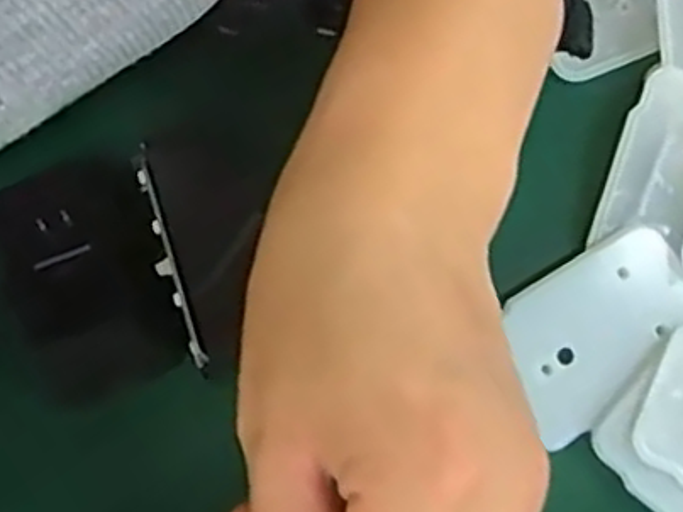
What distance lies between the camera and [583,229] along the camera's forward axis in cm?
30.0

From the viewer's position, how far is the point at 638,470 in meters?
0.28

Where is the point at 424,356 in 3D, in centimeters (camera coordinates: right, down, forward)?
(1.6, 1.9, 18.5)

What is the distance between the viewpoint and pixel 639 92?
0.978ft

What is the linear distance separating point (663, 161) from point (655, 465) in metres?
0.09

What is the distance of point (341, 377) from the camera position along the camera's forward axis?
0.613 ft

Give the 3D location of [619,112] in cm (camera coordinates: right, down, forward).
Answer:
(8.8, -4.5, 30.1)

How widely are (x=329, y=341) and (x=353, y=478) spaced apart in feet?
0.09

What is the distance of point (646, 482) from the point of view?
27.5cm

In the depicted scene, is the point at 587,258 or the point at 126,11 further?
the point at 587,258

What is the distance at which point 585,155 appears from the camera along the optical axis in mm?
305

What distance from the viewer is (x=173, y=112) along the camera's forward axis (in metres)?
0.31

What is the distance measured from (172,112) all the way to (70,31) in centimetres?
10.2

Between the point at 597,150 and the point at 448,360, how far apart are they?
0.464 ft

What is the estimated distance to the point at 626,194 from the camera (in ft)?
0.97

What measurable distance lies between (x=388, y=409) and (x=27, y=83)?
0.10 meters

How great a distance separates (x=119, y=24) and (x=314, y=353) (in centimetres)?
8.2

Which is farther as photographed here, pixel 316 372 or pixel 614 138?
pixel 614 138

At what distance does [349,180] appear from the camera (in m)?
0.21

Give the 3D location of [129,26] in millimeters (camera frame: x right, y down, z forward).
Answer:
(-45, -49, 212)
